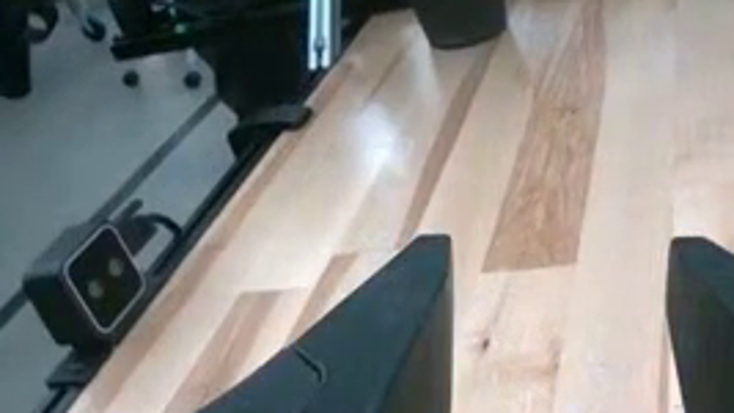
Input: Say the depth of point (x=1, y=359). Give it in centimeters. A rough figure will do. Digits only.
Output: 221
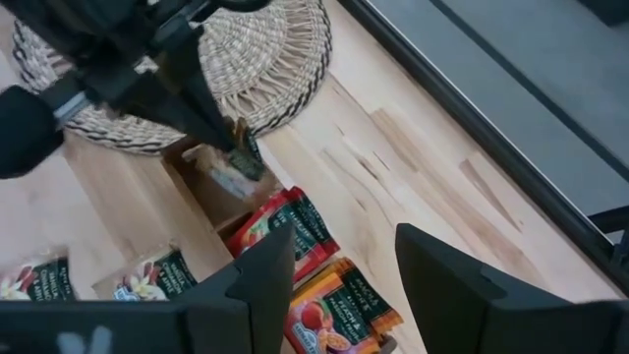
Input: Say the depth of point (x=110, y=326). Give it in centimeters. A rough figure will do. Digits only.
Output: 4
